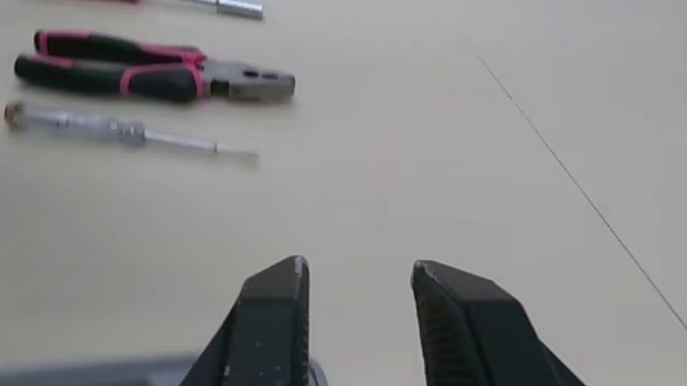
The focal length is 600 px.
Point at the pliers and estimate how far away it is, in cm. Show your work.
Location: (74, 62)
Edge pixels: (18, 56), (293, 83)
Size in the image = √((293 − 18)² + (83 − 56)²) = 276 px
Actual size ≈ 15.1 cm
Depth = focal length × actual size ÷ size in the image = 600 × 15.1 ÷ 276 = 32.8 cm
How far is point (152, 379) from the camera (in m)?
0.194
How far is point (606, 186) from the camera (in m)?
0.345
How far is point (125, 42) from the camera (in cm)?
35.3
